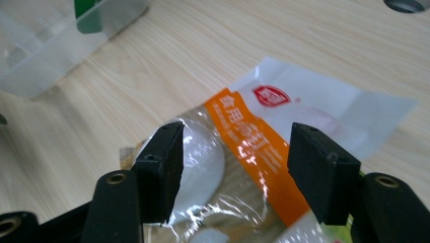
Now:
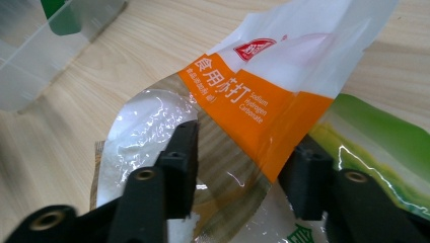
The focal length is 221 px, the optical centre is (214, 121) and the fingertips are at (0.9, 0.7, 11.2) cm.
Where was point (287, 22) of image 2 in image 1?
[301, 86]
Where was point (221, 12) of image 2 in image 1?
[241, 46]
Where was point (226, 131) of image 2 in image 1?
[248, 172]
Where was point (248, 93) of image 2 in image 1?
[267, 144]
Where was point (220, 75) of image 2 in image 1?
[240, 114]
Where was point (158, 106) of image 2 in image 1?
[188, 134]
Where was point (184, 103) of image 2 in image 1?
[209, 135]
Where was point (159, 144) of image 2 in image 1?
[190, 168]
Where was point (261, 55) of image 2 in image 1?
[278, 109]
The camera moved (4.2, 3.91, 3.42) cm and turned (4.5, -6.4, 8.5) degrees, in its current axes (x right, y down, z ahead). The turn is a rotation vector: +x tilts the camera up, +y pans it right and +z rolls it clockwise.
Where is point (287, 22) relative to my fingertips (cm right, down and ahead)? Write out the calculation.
In image 1: (301, 86)
Lens distortion: small
Without the rotation = (301, 86) rotated by (-4.5, 6.4, -8.5) degrees = (324, 87)
Shift in y = 87 - 22 = 65 px
Pixels from centre = 87 - 121 = -34 px
Depth = (focal length · move down - pixels from centre · move ahead) / shift = (221 · 3.91 - (-34) · 3.42) / 65 = (864.11 - (-116.28)) / 65 = 980.39 / 65 = 15.1 cm
Right of the camera = (x - centre x) · depth / focal length = (287 - 214) · 15.1 / 221 = 5.0 cm
Down from the camera = (y - centre y) · depth / focal length = (22 - 121) · 15.1 / 221 = -6.8 cm
Offset = (right, down, depth) - fingertips = (5.0, -6.8, 15.1) - (0.9, 0.7, 11.2) = (4.1, -7.5, 3.9) cm
Would closing now pinch that exact spot? no
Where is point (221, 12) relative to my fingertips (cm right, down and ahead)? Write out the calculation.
In image 1: (241, 46)
Lens distortion: small
Without the rotation = (241, 46) rotated by (-4.5, 6.4, -8.5) degrees = (255, 59)
Shift in y = 59 - 12 = 47 px
Pixels from centre = 59 - 121 = -62 px
Depth = (focal length · move down - pixels from centre · move ahead) / shift = (221 · 3.91 - (-62) · 3.42) / 47 = (864.11 - (-212.04)) / 47 = 1076.15 / 47 = 22.9 cm
Right of the camera = (x - centre x) · depth / focal length = (221 - 214) · 22.9 / 221 = 0.7 cm
Down from the camera = (y - centre y) · depth / focal length = (12 - 121) · 22.9 / 221 = -11.3 cm
Offset = (right, down, depth) - fingertips = (0.7, -11.3, 22.9) - (0.9, 0.7, 11.2) = (-0.2, -12.0, 11.7) cm
Would closing now pinch that exact spot? no
